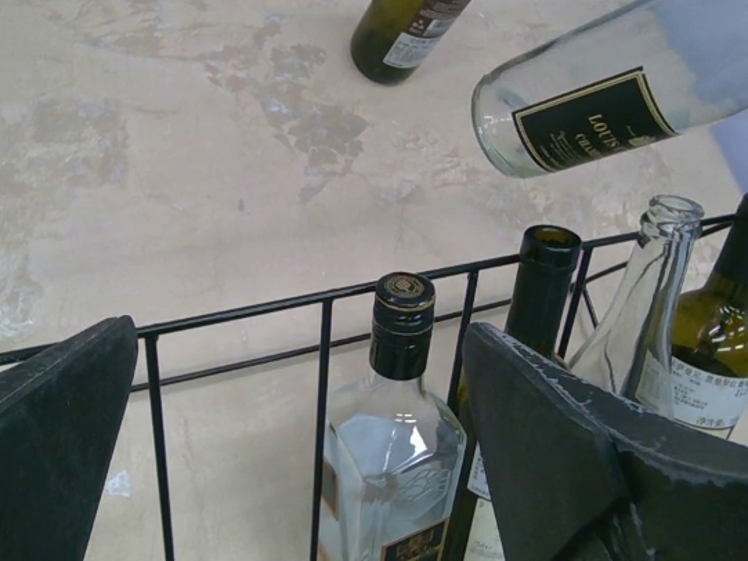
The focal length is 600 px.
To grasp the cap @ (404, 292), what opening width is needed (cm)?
2.8 cm
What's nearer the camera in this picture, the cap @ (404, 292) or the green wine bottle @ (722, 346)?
The cap
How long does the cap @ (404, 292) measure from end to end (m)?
0.052 m
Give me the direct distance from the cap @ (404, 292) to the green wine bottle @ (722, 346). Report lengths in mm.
267 mm
